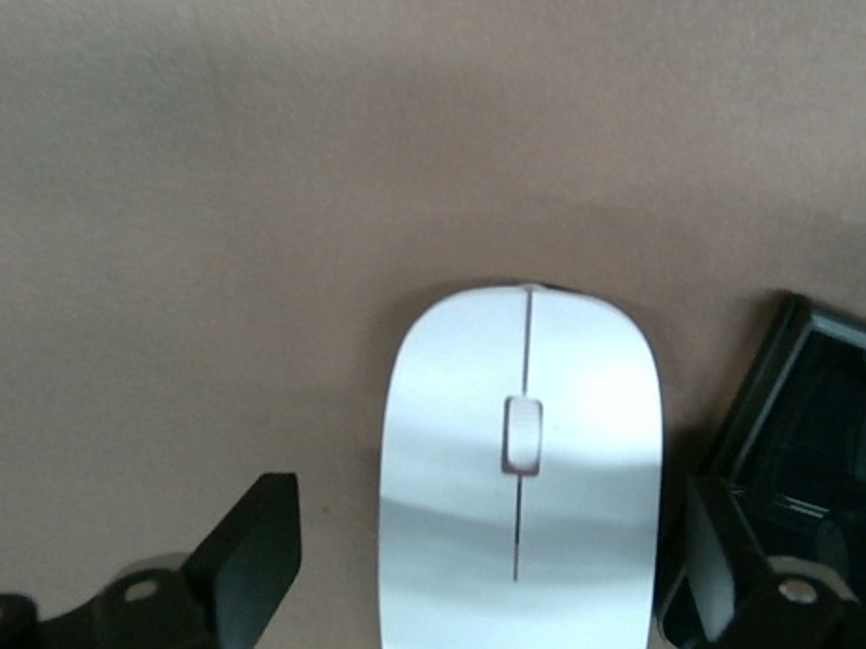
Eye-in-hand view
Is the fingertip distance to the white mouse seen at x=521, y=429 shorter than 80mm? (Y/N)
Y
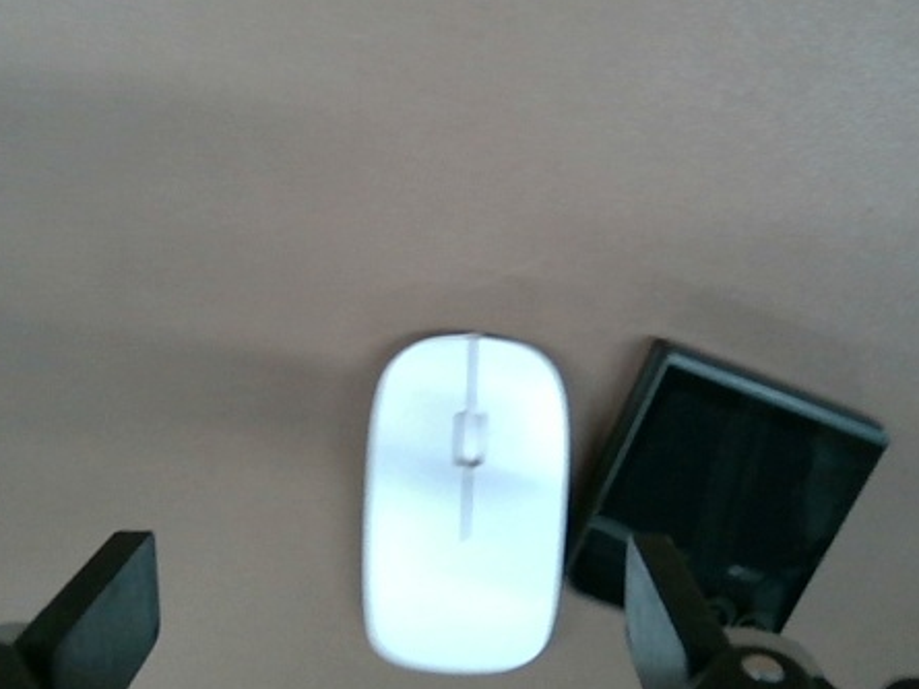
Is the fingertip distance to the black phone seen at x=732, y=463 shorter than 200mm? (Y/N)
Y
